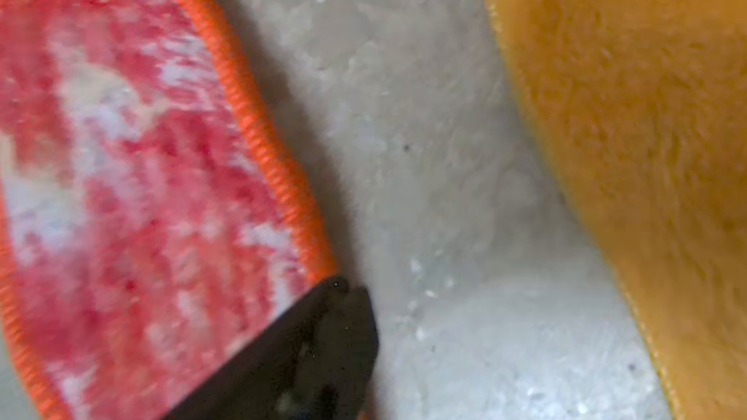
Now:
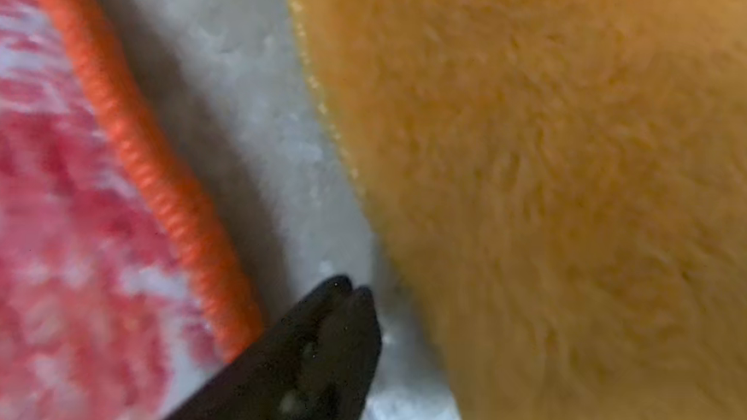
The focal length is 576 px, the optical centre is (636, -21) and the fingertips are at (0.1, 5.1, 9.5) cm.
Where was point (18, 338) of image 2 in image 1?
[167, 278]
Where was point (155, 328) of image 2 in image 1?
[264, 270]
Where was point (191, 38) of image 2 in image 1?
[297, 60]
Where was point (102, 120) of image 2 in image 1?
[236, 115]
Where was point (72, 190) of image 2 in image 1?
[213, 166]
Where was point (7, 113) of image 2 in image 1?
[172, 110]
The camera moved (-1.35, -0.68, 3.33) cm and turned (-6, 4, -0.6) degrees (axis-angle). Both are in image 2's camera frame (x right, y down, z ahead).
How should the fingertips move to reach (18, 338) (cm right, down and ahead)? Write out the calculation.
Match in image 1: (167, 278)
Lens distortion: small
Without the rotation = (167, 278) rotated by (6, -4, 0.6) degrees = (118, 215)
Disparity in y = 215 - 338 = -123 px
Pixels from centre = 215 - (-21) = 236 px
Depth = (focal length * move down - pixels from centre * move ahead) / disparity = (576 * (-0.68) - 236 * 3.33) / (-123) = (-391.68 - 785.88) / (-123) = -1177.56 / (-123) = 9.6 cm
Right of the camera: about -10.3 cm
Down from the camera: about 5.6 cm
Offset = (right, down, depth) - fingertips = (-10.3, 5.6, 9.6) - (0.1, 5.1, 9.5) = (-10.4, 0.5, 0.1) cm
Is that point where the fingertips would close? no
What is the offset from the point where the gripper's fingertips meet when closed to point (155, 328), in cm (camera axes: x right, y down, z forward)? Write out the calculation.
Match in image 1: (264, 270)
Lens distortion: small
Without the rotation = (264, 270) rotated by (6, -4, 0.6) degrees = (221, 206)
Disparity in y = 206 - 328 = -122 px
Pixels from centre = 206 - (-21) = 227 px
Depth = (focal length * move down - pixels from centre * move ahead) / disparity = (576 * (-0.68) - 227 * 3.33) / (-122) = (-391.68 - 755.91) / (-122) = -1147.59 / (-122) = 9.4 cm
Right of the camera: about -7.9 cm
Down from the camera: about 5.4 cm
Offset = (right, down, depth) - fingertips = (-7.9, 5.4, 9.4) - (0.1, 5.1, 9.5) = (-8.0, 0.3, -0.1) cm
Is that point where the fingertips would close? no
